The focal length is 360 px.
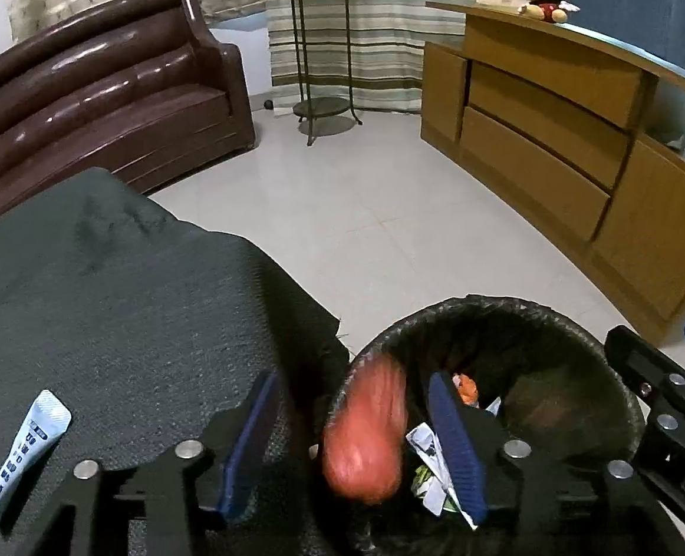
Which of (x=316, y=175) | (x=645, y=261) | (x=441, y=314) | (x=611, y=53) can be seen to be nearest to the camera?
(x=441, y=314)

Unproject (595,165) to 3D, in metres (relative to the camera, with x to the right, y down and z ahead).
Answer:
(0.662, -0.306, 0.757)

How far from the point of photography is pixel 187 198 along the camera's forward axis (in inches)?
55.15

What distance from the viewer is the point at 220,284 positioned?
180 mm

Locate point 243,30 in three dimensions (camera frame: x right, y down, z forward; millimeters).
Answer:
(-579, -1429, 1688)

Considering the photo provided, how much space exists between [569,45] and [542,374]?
0.849 metres

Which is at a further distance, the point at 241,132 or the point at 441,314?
the point at 241,132

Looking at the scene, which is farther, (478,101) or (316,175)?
(316,175)

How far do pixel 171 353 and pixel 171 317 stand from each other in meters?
0.023

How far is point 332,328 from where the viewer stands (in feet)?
0.974

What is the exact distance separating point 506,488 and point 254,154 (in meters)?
1.727

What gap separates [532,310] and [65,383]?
326 mm

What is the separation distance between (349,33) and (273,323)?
1.852 m

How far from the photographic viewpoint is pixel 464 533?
0.233 meters

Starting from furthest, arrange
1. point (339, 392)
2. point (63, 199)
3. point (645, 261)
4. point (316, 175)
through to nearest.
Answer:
point (316, 175), point (645, 261), point (63, 199), point (339, 392)

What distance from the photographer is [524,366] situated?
0.969 feet

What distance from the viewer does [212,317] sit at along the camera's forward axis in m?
0.165

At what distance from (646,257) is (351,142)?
1.313m

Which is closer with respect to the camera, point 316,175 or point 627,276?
point 627,276

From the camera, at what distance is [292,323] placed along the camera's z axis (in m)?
0.230

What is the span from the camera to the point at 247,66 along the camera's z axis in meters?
1.843

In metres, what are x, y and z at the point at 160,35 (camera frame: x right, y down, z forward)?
(-0.975, -1.289, 1.431)

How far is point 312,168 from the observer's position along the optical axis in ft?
4.832
